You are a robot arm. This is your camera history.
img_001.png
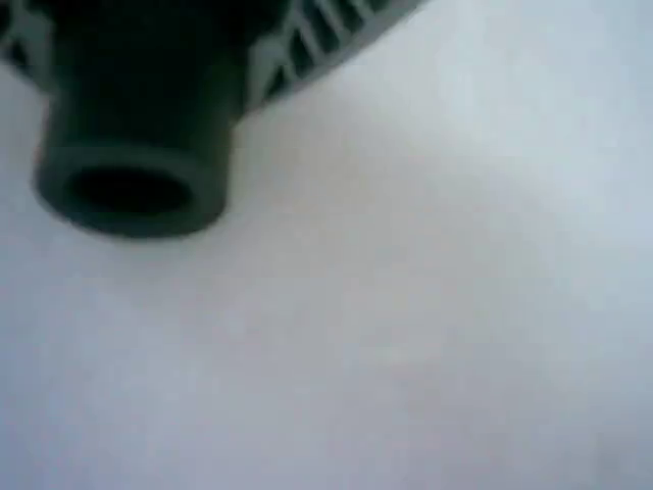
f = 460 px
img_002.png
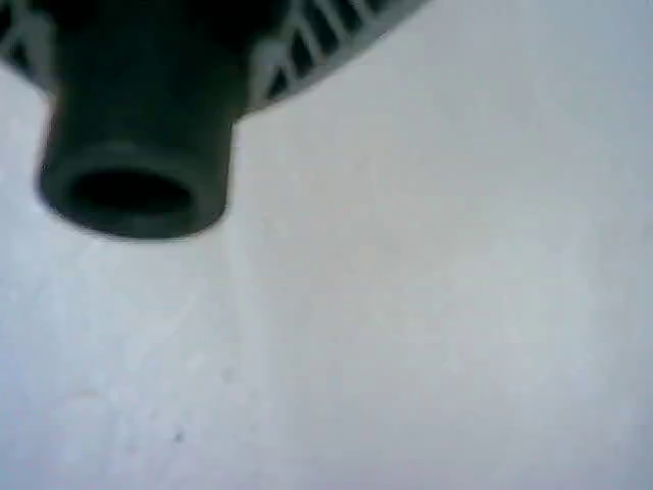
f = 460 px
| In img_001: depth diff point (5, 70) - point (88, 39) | 4.7 cm |
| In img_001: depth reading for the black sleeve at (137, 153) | 6.7 cm |
